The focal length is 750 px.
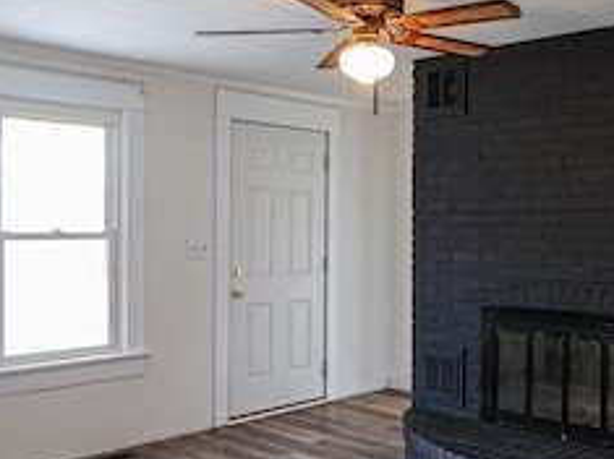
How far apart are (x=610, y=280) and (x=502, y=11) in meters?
1.67

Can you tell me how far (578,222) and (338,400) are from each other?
2957mm

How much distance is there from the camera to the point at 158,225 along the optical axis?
5.16 metres

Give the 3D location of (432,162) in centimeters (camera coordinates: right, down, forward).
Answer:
(79, -41, 457)

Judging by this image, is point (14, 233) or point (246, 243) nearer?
point (14, 233)

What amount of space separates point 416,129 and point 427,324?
1.22 meters

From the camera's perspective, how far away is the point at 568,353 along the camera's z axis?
3.79 m

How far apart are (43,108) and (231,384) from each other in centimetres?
222

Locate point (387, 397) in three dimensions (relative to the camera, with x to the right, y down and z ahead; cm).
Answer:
(70, 139, 618)

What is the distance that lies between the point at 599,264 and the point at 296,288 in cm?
275

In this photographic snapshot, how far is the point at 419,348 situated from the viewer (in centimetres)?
458

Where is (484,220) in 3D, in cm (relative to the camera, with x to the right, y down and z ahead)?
(105, -5, 427)

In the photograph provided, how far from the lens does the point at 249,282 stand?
567cm

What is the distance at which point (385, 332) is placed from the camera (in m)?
6.50

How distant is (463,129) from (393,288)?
2.38m

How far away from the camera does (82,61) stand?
15.9 ft

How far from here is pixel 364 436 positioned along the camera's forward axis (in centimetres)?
506

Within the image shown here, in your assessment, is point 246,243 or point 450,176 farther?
point 246,243

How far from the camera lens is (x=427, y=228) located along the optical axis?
15.0ft

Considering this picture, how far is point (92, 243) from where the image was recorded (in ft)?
16.4
